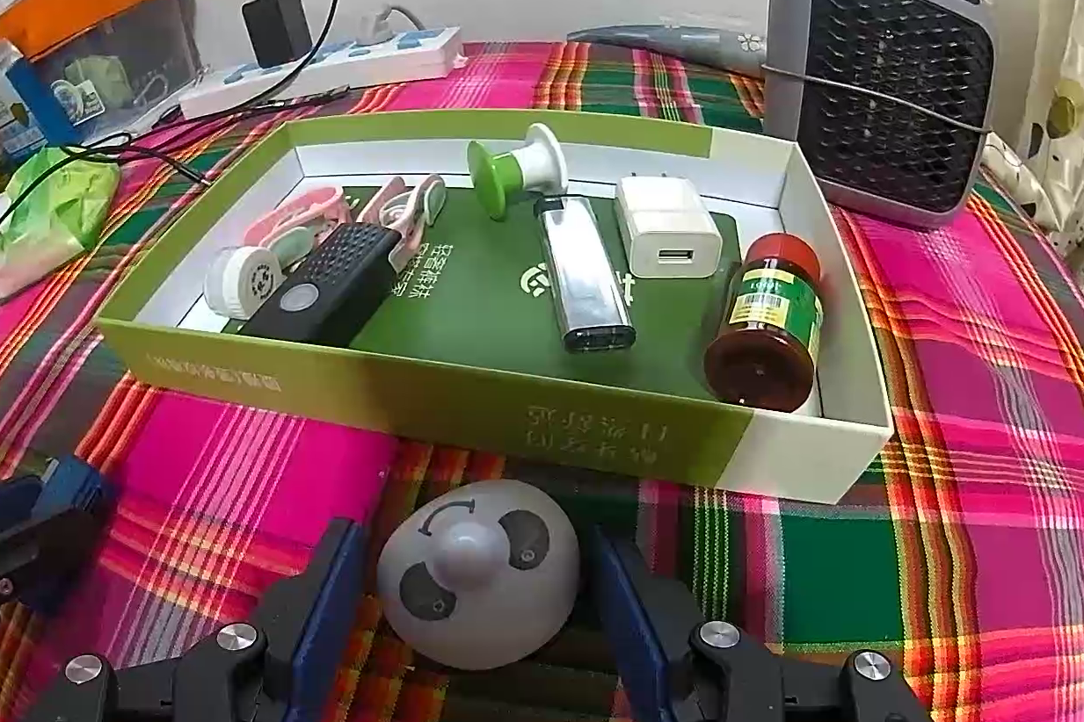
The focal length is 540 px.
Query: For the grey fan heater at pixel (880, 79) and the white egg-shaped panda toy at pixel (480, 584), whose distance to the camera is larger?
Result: the grey fan heater
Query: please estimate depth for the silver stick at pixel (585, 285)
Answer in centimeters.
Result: 16.6 centimeters
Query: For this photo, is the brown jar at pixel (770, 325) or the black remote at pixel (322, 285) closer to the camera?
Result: the brown jar
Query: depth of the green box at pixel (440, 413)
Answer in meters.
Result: 0.135 meters
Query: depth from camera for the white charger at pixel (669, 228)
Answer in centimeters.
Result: 16.5 centimeters
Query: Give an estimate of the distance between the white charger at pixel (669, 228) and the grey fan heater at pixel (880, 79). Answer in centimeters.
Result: 12.8 centimeters
